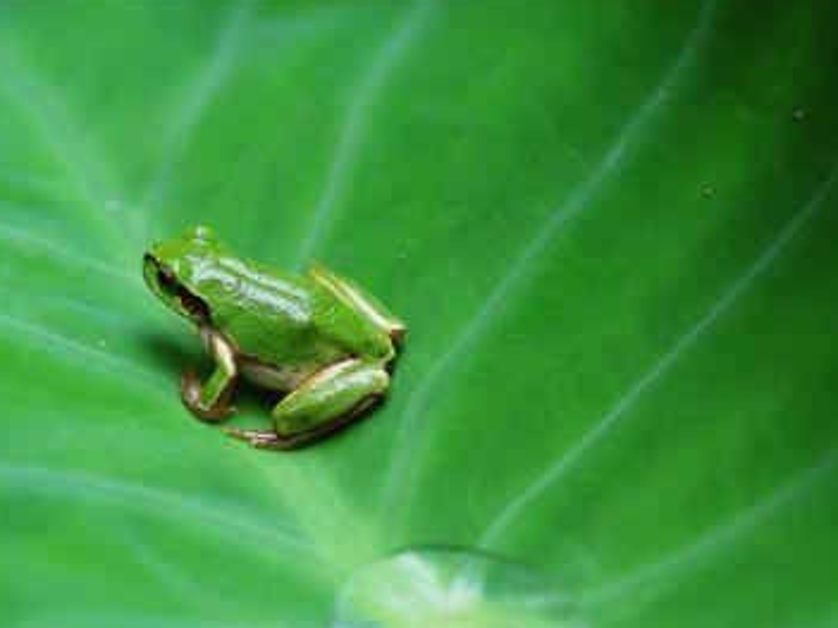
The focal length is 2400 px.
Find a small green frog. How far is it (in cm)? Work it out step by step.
Pixel: (275, 337)
Opposite edges: (146, 259), (380, 399)
Size in pixels = sqrt((380 - 146)**2 + (399 - 259)**2) = 273 px
Physical size ~ 3.0 cm
Depth = focal length * physical size / size in pixels = 2400 * 3.0 / 273 = 26.4 cm
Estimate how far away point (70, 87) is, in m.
0.295
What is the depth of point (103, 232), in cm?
28.2
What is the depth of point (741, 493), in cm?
23.8
